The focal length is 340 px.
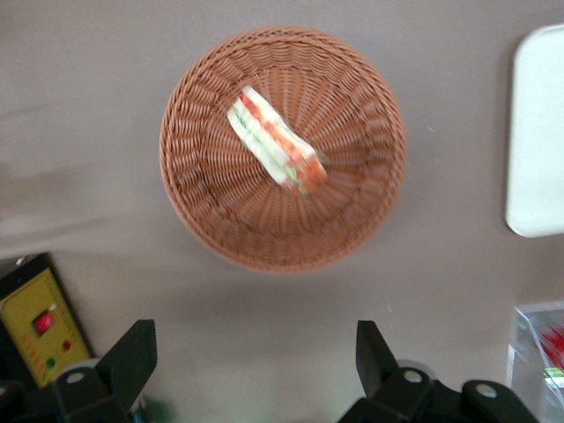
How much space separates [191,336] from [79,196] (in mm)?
275

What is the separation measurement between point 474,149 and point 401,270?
0.198m

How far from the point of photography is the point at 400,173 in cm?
40.6

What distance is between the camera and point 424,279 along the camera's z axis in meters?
0.518

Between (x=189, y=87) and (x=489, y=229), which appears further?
(x=489, y=229)

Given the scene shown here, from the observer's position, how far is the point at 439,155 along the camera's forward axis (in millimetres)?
457

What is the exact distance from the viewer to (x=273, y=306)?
53.7 centimetres

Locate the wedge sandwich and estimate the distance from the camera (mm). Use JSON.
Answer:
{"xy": [275, 142], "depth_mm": 353}

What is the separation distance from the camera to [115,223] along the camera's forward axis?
49.6 cm

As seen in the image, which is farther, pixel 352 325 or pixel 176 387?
pixel 176 387

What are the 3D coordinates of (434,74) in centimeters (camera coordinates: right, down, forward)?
(18.7, -17.7, 42.5)

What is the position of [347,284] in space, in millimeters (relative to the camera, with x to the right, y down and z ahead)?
(96, 104, 522)

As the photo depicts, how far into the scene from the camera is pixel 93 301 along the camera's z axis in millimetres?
540

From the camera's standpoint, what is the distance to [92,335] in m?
0.560

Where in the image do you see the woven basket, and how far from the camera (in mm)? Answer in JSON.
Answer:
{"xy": [203, 211], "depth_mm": 451}

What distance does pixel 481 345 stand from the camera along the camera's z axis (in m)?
0.555

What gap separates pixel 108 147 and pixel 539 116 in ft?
1.860

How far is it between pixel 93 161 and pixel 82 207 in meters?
0.072

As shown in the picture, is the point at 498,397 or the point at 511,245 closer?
the point at 498,397
